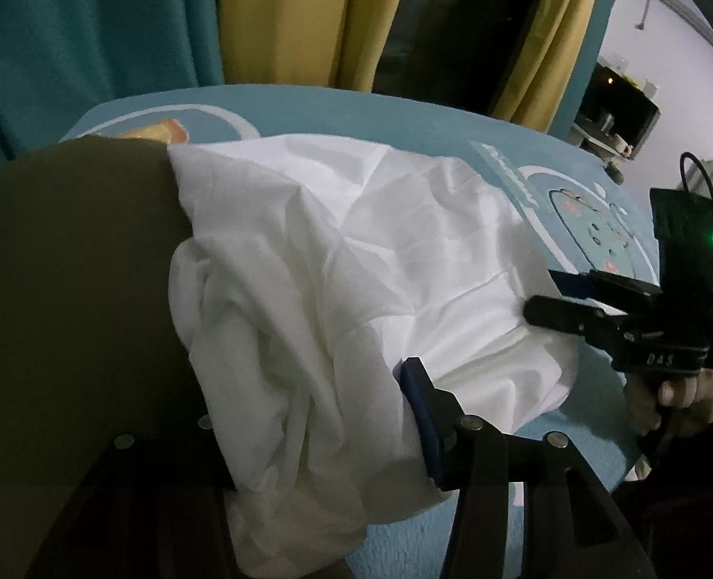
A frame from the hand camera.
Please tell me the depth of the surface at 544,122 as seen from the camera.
That's 780mm.
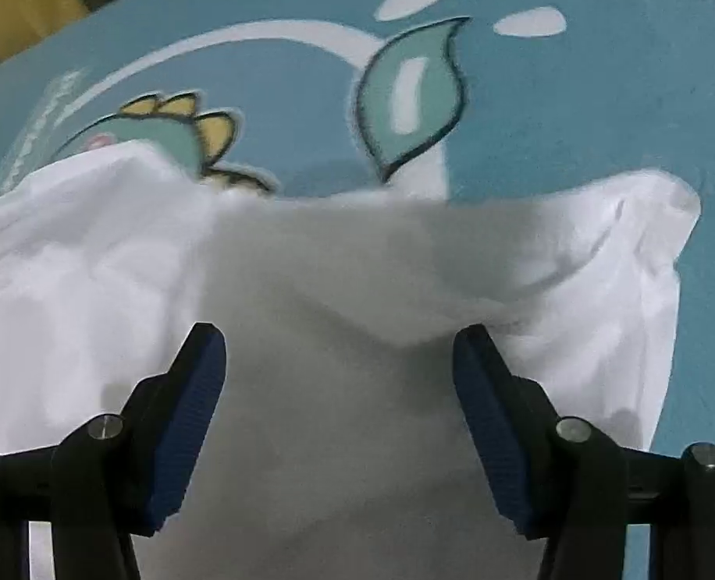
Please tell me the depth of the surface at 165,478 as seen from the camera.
That's 76mm.
